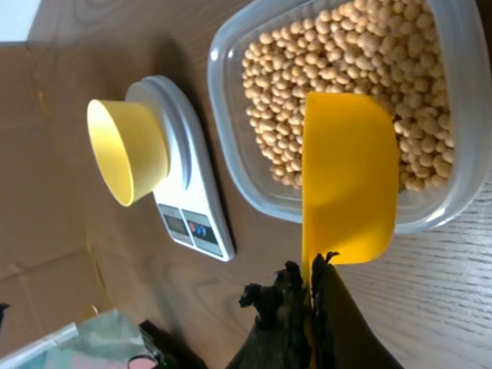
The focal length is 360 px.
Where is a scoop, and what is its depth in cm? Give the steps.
Pixel: (350, 155)
Endpoints: (350, 94), (350, 263)
Span in pixels = 263 - 94 = 169 px
Real span: about 5.8 cm
Depth = focal length * real span / span in pixels = 360 * 5.8 / 169 = 12.4 cm
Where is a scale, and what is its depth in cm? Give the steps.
Pixel: (184, 194)
Endpoints: (152, 76), (204, 253)
Span in pixels = sqrt((204 - 152)^2 + (253 - 76)^2) = 184 px
Real span: about 22.0 cm
Depth = focal length * real span / span in pixels = 360 * 22.0 / 184 = 43.0 cm
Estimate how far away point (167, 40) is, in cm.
40.5
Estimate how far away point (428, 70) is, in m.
0.151
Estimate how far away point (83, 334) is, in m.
1.090
